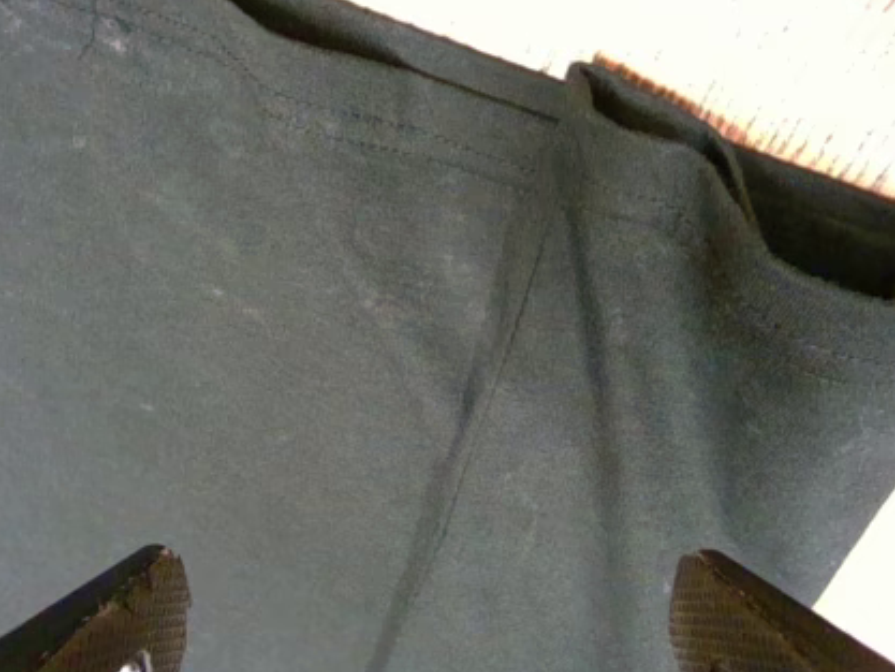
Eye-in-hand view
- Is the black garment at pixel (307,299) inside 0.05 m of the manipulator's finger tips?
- nope
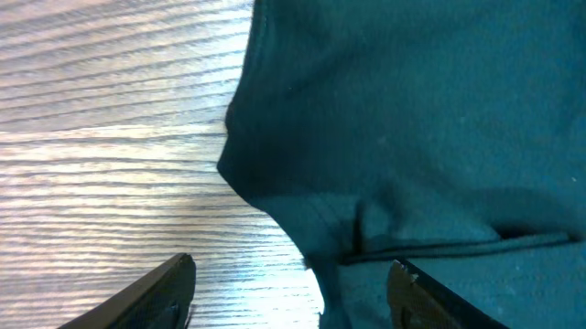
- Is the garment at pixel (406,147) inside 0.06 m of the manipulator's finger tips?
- nope
